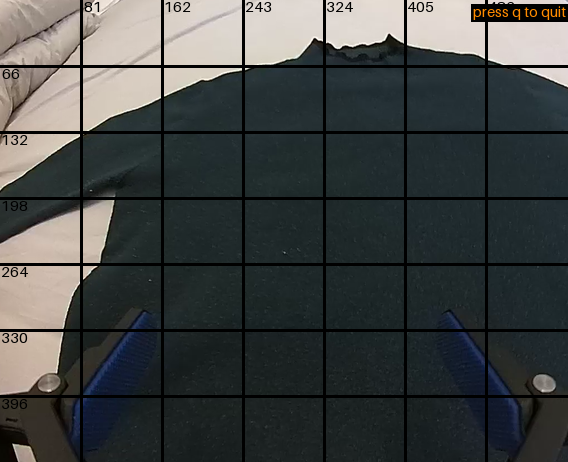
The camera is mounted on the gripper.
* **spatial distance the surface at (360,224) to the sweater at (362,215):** 9 millimeters
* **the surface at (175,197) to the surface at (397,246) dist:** 196 millimeters
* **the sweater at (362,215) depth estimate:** 250 millimeters
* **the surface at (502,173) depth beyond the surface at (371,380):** 58 millimeters
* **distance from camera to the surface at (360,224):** 245 millimeters
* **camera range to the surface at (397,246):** 229 millimeters
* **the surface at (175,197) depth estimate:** 300 millimeters
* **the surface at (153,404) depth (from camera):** 196 millimeters
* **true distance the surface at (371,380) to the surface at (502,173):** 196 millimeters
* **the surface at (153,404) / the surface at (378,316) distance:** 159 millimeters
